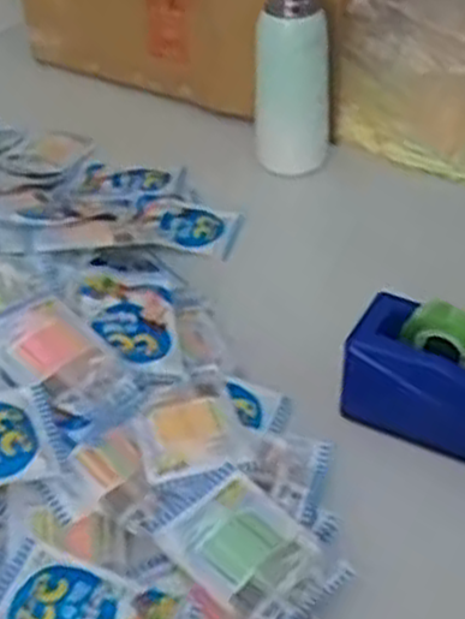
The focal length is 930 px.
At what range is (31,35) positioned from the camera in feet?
3.420

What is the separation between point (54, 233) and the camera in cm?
66.9

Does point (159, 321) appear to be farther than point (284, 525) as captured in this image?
Yes

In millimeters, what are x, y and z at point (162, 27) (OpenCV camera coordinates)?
(-70, -281, 912)

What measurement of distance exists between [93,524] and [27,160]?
17.07 inches

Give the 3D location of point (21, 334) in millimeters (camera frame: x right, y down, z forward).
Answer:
(-134, 16, 595)

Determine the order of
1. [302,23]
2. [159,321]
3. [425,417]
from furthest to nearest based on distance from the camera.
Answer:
[302,23], [159,321], [425,417]

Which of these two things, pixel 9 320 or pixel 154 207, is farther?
pixel 154 207

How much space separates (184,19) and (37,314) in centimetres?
40.5

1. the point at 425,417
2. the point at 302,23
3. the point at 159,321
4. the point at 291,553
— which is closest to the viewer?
the point at 291,553

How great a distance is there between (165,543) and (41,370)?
0.138 metres

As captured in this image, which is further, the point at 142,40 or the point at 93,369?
the point at 142,40

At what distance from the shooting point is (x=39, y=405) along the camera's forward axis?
558 mm

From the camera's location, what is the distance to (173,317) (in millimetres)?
654

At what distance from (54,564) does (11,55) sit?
2.409 feet

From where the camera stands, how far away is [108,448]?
56.2cm

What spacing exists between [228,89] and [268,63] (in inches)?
4.44

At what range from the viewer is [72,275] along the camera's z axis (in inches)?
25.64

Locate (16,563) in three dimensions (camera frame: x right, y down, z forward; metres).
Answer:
(-0.115, 0.135, 0.507)

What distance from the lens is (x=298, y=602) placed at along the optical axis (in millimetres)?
487

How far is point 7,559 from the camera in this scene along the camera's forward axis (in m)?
0.507

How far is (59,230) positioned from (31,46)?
0.460 m

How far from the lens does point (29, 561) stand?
51.0 cm
